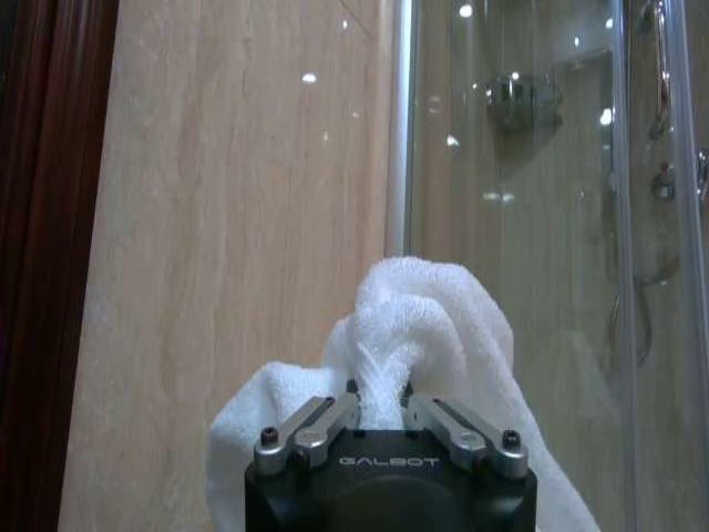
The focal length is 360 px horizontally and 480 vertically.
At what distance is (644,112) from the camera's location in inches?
21.45

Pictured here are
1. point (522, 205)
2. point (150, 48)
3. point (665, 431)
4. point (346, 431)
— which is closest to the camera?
point (346, 431)

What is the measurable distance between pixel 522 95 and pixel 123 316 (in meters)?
0.668

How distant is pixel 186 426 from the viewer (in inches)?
16.15

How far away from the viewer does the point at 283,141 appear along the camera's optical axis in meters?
0.531

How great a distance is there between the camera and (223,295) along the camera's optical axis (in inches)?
17.69

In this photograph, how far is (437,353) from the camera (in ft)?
0.669

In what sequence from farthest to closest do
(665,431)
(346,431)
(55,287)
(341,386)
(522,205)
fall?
(522,205), (665,431), (55,287), (341,386), (346,431)

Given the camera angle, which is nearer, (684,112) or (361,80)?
(684,112)

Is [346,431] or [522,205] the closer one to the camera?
[346,431]

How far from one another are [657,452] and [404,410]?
515 millimetres

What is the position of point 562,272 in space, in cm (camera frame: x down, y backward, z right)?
(0.4, -58.2, 32.8)

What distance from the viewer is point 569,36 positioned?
0.621 meters

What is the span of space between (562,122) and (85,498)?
29.33 inches

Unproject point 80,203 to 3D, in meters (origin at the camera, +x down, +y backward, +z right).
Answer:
(-0.043, -0.318, -0.247)

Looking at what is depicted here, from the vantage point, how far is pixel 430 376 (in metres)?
0.204

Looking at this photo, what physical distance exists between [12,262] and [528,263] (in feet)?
2.143

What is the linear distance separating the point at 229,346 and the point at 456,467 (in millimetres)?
385

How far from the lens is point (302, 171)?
0.564 meters

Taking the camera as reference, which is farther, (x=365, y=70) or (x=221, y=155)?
(x=365, y=70)

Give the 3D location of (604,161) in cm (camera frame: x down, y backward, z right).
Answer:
(-12.7, -56.7, 38.6)

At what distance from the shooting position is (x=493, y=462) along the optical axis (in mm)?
124

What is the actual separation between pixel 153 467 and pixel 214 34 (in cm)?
38.1
